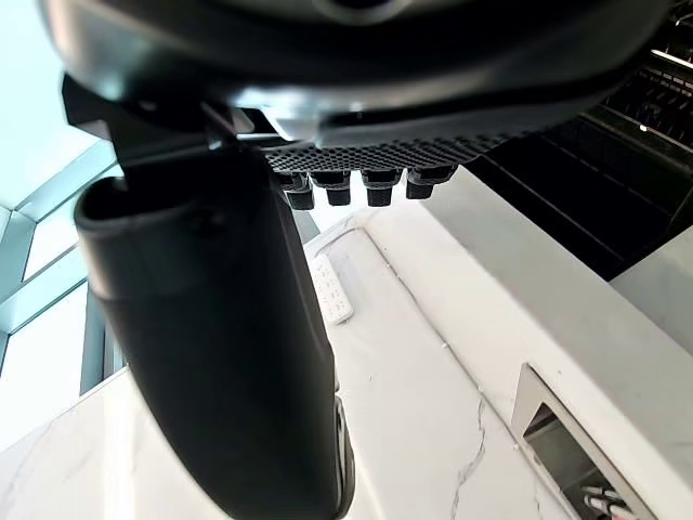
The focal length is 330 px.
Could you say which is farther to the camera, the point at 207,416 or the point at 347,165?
the point at 347,165

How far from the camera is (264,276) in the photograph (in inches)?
2.09

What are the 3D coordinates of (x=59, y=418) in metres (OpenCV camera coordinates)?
(-1.000, 0.532, 1.099)

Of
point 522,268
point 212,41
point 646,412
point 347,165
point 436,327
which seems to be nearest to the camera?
point 212,41

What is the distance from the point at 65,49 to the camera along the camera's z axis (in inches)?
1.64

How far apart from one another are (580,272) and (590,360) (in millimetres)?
46

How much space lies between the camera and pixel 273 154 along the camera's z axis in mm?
83

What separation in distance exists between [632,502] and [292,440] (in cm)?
22.1

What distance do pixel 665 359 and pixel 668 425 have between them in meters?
0.028

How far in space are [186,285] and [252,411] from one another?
0.024m

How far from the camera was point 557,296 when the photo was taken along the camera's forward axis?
16.9cm

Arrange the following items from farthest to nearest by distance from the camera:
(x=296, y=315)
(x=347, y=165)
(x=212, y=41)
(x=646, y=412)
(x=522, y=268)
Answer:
(x=522, y=268)
(x=646, y=412)
(x=347, y=165)
(x=296, y=315)
(x=212, y=41)

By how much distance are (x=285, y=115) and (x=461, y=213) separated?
18.5cm

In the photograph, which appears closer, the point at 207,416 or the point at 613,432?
the point at 207,416

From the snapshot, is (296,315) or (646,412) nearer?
(296,315)

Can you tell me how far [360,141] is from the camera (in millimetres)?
59

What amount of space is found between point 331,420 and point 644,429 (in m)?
0.143

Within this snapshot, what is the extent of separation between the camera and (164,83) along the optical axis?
0.044m

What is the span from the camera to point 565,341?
15.9 cm

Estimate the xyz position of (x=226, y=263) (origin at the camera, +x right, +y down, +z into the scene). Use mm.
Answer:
(-19, 0, 48)

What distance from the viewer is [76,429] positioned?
3.408 feet

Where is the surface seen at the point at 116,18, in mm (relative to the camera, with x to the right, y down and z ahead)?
(-31, -32, 42)

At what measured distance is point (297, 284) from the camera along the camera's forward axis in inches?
2.39
